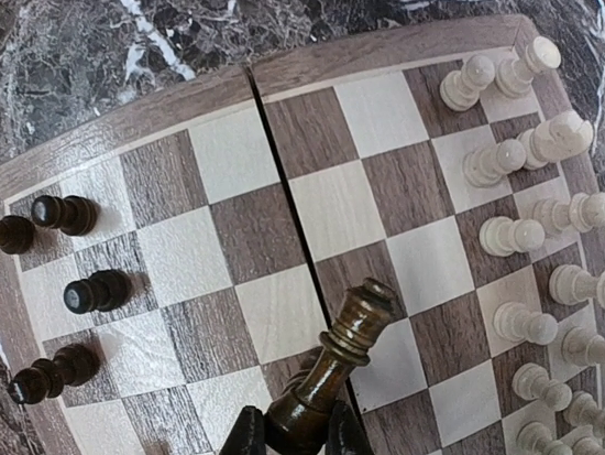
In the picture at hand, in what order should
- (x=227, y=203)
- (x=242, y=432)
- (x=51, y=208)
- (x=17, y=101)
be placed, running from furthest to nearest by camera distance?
(x=17, y=101), (x=227, y=203), (x=51, y=208), (x=242, y=432)

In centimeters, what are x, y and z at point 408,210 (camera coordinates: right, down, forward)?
(4.0, -0.6, 13.7)

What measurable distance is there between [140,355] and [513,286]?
151mm

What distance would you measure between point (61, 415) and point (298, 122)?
0.522 feet

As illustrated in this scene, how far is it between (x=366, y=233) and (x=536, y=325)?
0.071 m

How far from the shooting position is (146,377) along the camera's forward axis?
0.129 m

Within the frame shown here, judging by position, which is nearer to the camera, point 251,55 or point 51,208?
point 51,208

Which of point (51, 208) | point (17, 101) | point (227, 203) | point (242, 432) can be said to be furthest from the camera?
point (17, 101)

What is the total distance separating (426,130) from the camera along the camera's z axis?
0.139 meters

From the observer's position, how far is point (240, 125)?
0.136 metres

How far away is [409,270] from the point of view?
13.6cm

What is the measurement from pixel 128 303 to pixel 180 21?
5.39 inches

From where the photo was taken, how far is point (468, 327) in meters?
0.135

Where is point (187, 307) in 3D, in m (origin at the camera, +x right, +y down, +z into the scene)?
(-0.042, 0.029, 0.132)

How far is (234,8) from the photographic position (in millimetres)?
166

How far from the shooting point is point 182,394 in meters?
0.130

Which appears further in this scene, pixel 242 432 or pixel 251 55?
pixel 251 55

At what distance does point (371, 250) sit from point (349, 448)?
0.078 meters

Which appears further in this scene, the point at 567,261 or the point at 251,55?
the point at 251,55

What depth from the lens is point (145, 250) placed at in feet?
0.434

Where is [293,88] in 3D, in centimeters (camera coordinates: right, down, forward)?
(-0.3, -5.3, 13.8)

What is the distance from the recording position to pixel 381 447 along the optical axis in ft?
0.429

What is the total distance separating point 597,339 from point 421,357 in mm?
80
